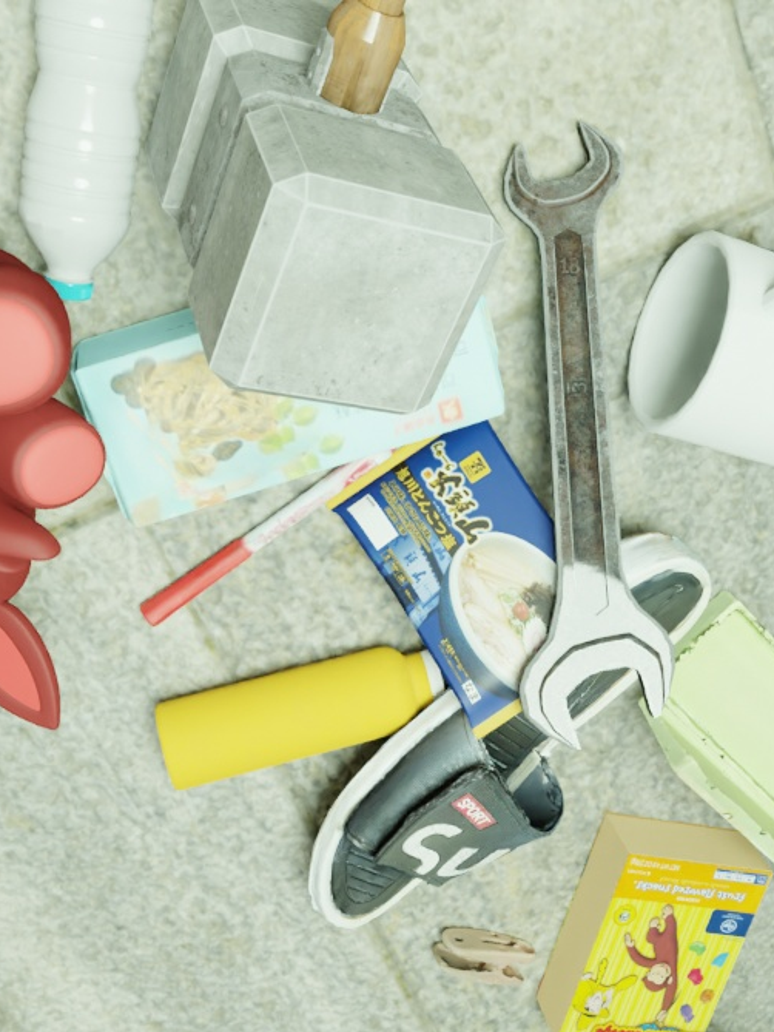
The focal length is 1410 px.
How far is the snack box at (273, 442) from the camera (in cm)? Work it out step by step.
Endpoints: (98, 434), (489, 316)
True size ≈ 17.7 cm
Size in the image = sqrt((489 - 98)^2 + (434 - 316)^2) = 408 px
Distance from the camera = focal length * true size / size in the image = 1410 * 17.7 / 408 = 61.2 cm
